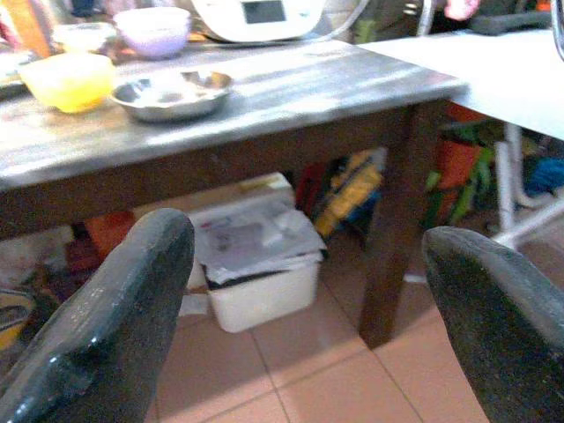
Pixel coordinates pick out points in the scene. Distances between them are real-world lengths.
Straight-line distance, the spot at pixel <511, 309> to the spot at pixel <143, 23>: 76 centimeters.
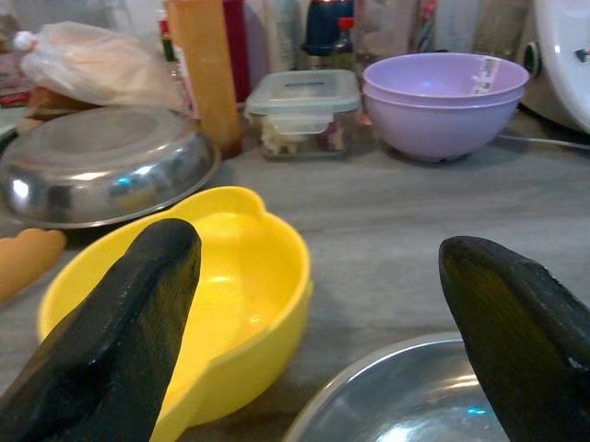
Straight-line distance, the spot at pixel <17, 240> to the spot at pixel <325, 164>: 25 centimeters.
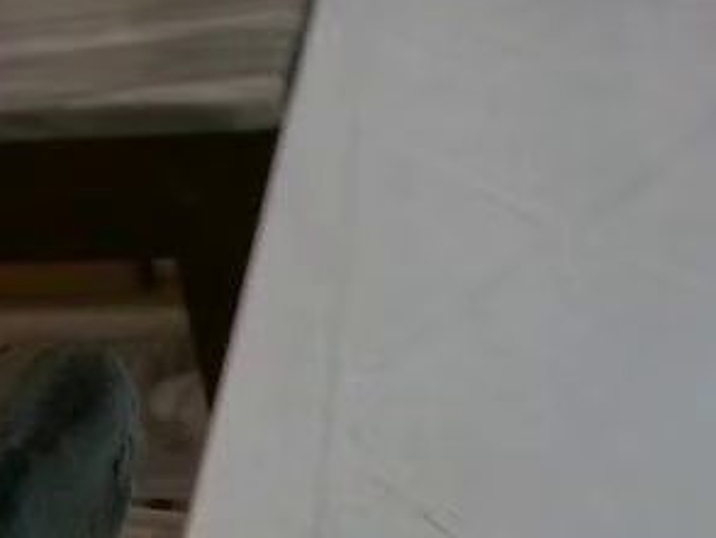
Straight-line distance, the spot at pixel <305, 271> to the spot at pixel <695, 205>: 12 centimeters.
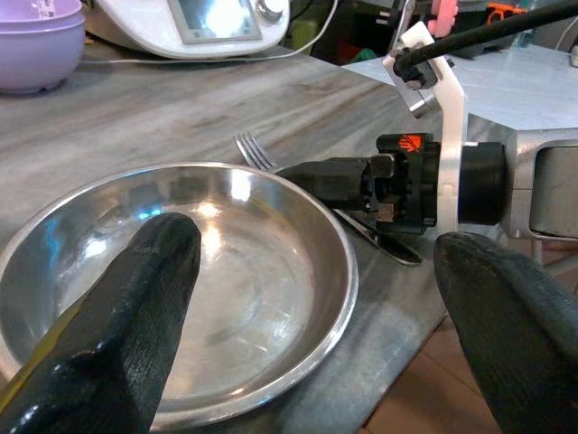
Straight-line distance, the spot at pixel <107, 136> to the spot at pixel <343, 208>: 22 centimeters.
